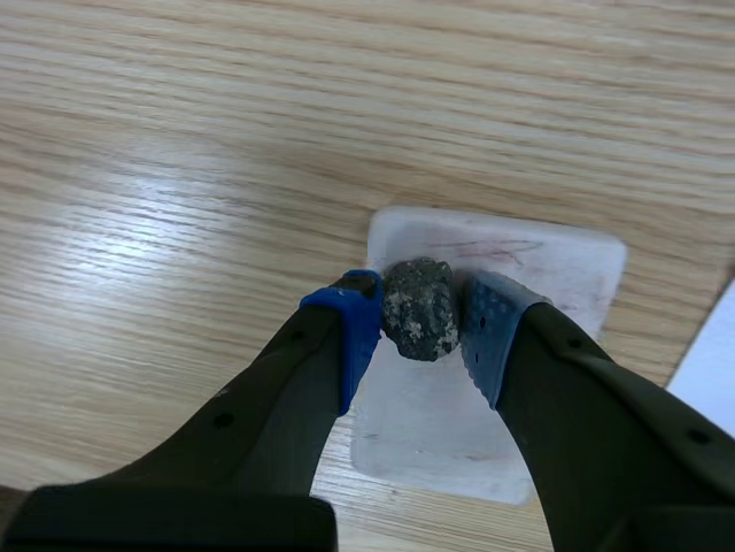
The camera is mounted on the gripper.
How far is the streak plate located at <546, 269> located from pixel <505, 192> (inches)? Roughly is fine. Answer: Best guess: 1 in.
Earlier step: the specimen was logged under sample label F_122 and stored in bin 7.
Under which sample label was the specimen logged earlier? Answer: The specimen was logged under sample label F_122.
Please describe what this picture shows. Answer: A gripper with blue-padded fingertips holds a small, dark, rough stone above a white plate on a light wooden surface.
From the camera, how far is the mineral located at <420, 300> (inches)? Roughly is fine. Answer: 5 in, roughly.
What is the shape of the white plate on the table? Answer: The white plate is rectangular with rounded corners.
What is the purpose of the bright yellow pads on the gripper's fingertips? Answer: The fingertip pads are blue, not yellow.
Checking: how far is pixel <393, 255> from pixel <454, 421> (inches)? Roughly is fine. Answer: ~2 in
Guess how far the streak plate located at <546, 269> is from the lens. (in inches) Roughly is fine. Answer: Estimated at 5 in.
